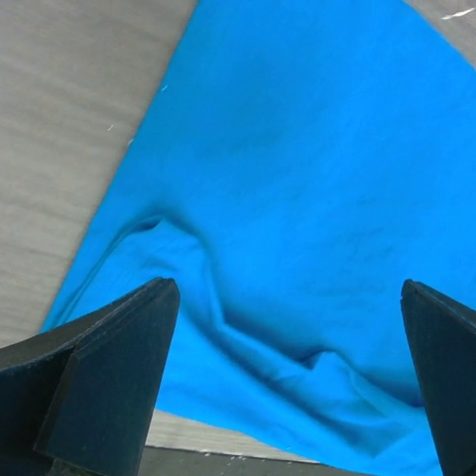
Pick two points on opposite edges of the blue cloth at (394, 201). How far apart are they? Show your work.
Physical size ≈ 32.3 cm
Opposite edges: (275, 446), (464, 59)
Size in the image = √((464 − 275)² + (446 − 59)²) = 431 px
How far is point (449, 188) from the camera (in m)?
0.291
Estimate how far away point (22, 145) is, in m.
0.207
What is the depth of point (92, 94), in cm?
20.8
